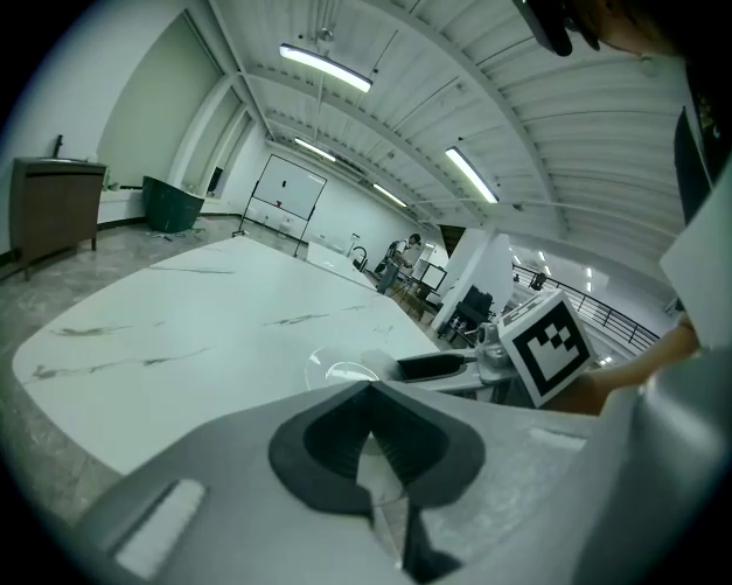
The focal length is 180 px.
**Question:** What's the range from the camera to the surface at x=358, y=197?
[a] 14.8 feet
[b] 28.8 feet
**Answer:** [a] 14.8 feet

**Question:** Along the viewing direction, how far away is the surface at x=249, y=374?
[a] 0.3 feet
[b] 0.5 feet
**Answer:** [b] 0.5 feet

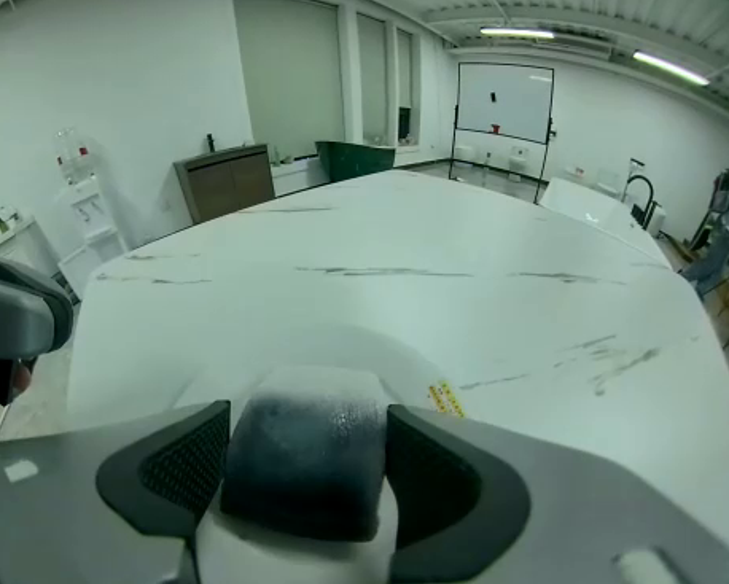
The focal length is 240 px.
**Question:** What's the range from the camera to the surface at x=387, y=299?
[a] 0.7 feet
[b] 1.2 feet
[c] 2.0 feet
**Answer:** [a] 0.7 feet

**Question:** Along the viewing direction, how far away is the surface at x=374, y=357?
[a] 0.3 feet
[b] 0.5 feet
**Answer:** [b] 0.5 feet

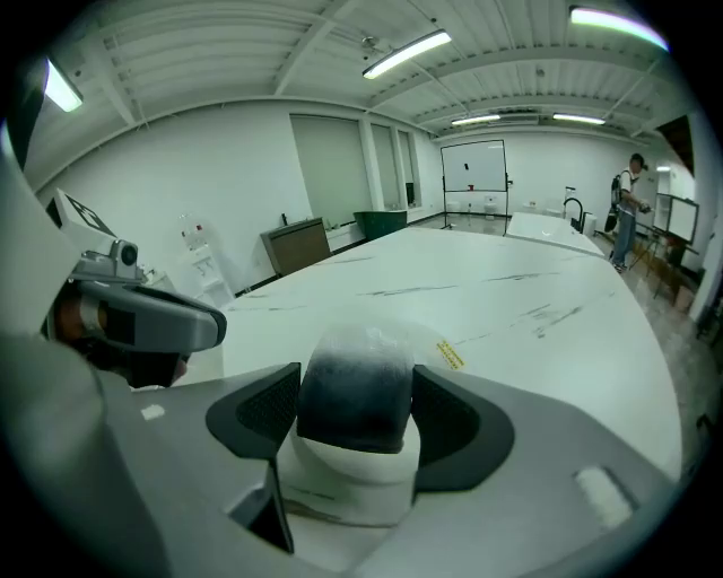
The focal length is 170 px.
**Question:** What's the range from the camera to the surface at x=398, y=140?
[a] 11.1 feet
[b] 15.9 feet
**Answer:** [a] 11.1 feet

**Question:** Along the viewing direction, how far away is the surface at x=293, y=229?
[a] 12.0 feet
[b] 21.0 feet
[c] 6.8 feet
**Answer:** [c] 6.8 feet

